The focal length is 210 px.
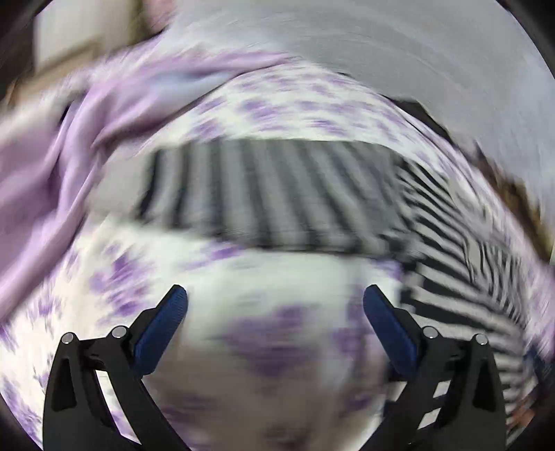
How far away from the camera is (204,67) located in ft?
0.89

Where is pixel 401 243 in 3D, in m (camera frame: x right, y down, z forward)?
(0.111, 0.014, 0.164)

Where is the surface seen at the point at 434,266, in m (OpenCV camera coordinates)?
(0.167, 0.040, 0.174)

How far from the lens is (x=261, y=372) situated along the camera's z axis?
0.320 feet

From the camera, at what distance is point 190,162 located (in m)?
0.17

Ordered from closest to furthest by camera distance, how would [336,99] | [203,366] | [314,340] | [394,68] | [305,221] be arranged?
[203,366] → [314,340] → [305,221] → [336,99] → [394,68]

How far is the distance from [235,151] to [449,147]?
530 millimetres

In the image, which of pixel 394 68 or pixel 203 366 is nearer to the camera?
pixel 203 366

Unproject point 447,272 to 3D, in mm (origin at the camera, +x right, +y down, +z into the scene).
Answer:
(189, 49, 173)

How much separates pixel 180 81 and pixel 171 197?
22.4 centimetres

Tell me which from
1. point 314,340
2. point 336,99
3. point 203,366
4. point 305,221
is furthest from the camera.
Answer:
point 336,99

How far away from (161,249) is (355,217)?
147 millimetres

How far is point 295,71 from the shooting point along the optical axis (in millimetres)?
412

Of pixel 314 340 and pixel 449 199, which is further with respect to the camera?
pixel 449 199

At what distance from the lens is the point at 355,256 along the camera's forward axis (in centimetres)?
15.2

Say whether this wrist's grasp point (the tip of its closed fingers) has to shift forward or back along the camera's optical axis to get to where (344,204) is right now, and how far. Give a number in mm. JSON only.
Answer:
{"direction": "forward", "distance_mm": 36}

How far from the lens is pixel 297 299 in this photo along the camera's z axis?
0.12 metres

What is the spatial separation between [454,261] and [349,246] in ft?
0.55

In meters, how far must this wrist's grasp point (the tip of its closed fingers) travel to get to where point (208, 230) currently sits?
0.06

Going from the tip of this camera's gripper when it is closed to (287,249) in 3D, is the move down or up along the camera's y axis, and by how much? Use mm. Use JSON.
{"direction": "up", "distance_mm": 21}

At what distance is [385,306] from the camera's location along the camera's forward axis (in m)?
0.08

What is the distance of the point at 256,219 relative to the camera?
0.15 metres

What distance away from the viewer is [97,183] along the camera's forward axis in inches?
5.63

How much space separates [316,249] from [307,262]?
0.01m

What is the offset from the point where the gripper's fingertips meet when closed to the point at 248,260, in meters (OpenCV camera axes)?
(-0.017, -0.015, 0.003)
